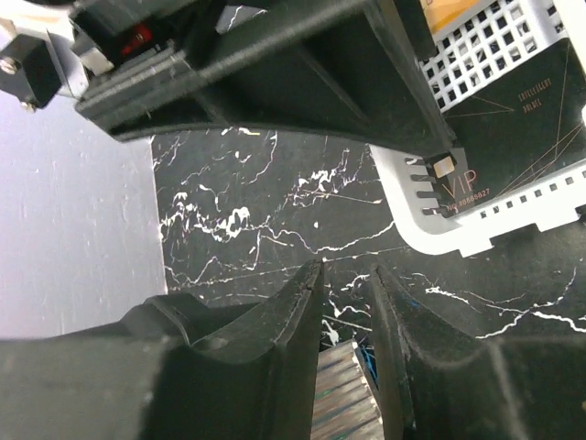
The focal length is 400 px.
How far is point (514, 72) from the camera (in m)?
0.187
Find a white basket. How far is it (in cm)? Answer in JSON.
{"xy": [542, 203], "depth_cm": 15.3}
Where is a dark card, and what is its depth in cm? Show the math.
Pixel: (524, 137)
Opposite edges: (487, 86), (530, 181)
Size in pixels = √((530 - 487)² + (181 - 86)²) = 104 px
Actual size ≈ 5.2 cm
Depth = focal length × actual size / size in pixels = 400 × 5.2 / 104 = 20.0 cm
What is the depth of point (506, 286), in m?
0.203
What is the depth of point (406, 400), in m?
0.063
